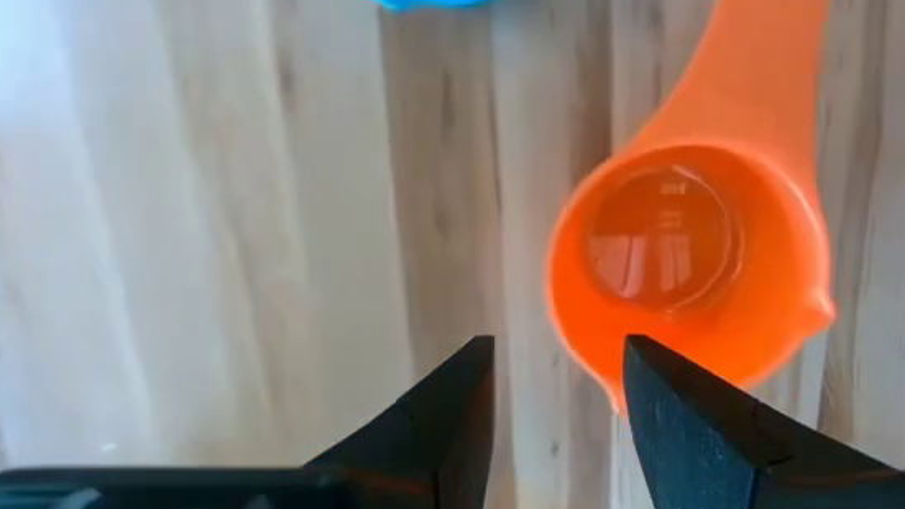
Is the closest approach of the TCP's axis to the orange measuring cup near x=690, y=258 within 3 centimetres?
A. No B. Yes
A. No
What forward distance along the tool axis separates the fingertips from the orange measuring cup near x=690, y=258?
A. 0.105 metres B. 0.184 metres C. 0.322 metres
A. 0.105 metres
